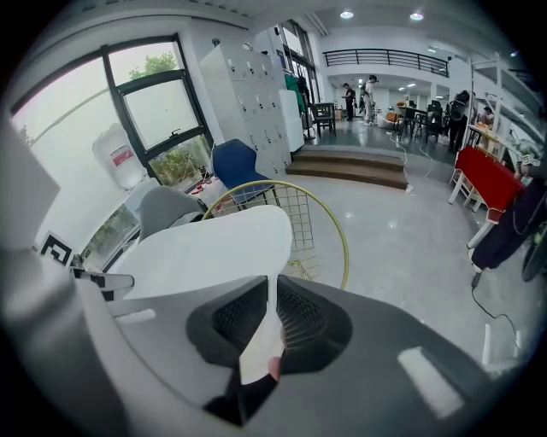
Need depth of the surface at <267, 132> from the camera. Roughly is fine.
147 cm

Need depth of the surface at <326, 272> from the camera. Roughly is fine.
82 cm

Need depth of the surface at <317, 144> from the camera. Roughly is fine.
213 cm

Need depth of the surface at <271, 131> from the camera. Roughly is fine.
152 cm

